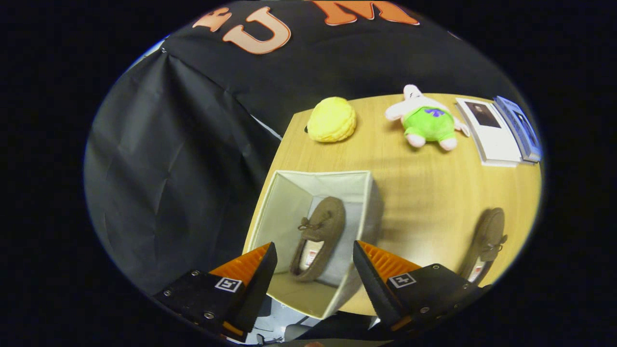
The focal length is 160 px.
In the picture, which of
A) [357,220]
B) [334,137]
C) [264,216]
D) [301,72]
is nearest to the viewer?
[264,216]

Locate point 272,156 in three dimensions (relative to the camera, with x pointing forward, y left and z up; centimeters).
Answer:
(98.7, 26.2, 17.4)

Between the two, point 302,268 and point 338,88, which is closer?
point 302,268

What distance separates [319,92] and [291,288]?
803mm

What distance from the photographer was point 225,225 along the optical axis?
0.703m

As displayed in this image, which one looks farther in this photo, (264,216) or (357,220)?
(357,220)

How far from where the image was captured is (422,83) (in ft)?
1.227

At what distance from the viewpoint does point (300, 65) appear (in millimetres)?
496

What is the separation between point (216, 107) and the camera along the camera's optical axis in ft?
2.045

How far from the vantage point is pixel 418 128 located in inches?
10.38

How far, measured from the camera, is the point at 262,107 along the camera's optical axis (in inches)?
30.78

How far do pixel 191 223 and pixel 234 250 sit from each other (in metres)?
0.313

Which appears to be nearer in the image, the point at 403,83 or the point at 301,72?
the point at 403,83

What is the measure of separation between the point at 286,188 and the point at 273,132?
0.807 m

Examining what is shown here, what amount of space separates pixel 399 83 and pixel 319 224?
0.639 m

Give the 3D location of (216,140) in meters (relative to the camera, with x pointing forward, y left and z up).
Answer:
(0.669, 0.484, 0.228)

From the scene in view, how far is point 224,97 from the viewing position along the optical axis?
648 millimetres

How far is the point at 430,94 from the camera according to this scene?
14.74 inches

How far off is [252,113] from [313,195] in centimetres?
77.3

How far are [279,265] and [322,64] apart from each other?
78.7cm

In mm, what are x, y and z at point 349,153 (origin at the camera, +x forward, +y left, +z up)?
(437, -104, 88)

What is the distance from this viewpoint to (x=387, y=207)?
31.6 cm

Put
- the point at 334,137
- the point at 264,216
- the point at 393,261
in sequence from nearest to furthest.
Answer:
1. the point at 393,261
2. the point at 264,216
3. the point at 334,137
